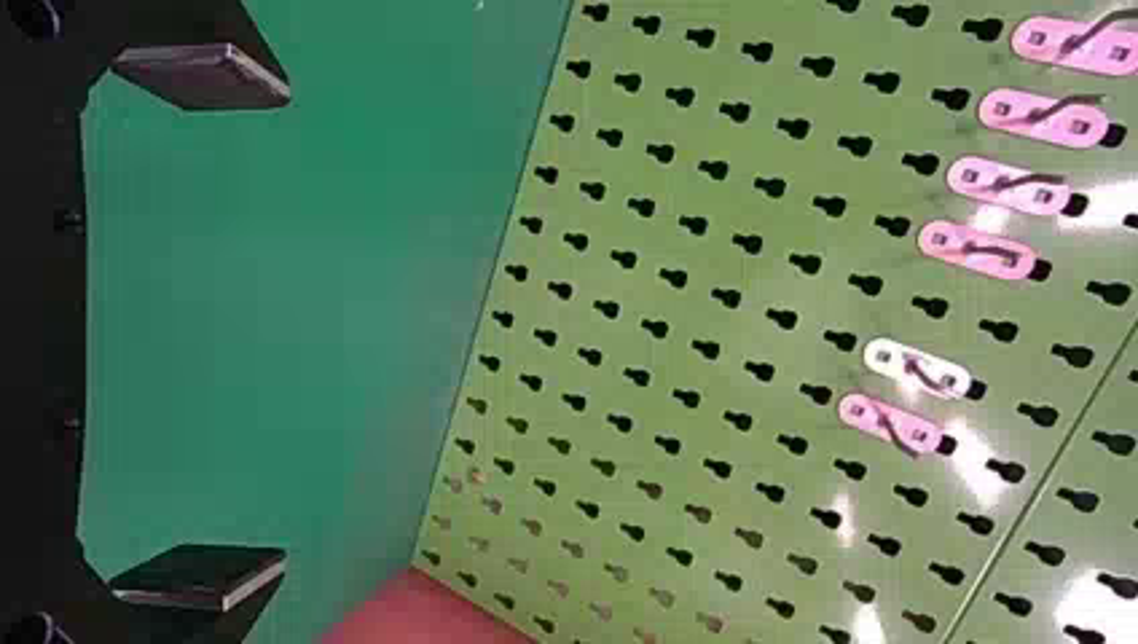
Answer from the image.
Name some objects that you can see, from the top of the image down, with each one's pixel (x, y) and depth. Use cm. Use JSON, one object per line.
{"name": "green pegboard", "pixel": [777, 339], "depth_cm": 57.2}
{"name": "green pegboard", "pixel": [1066, 575], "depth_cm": 50.4}

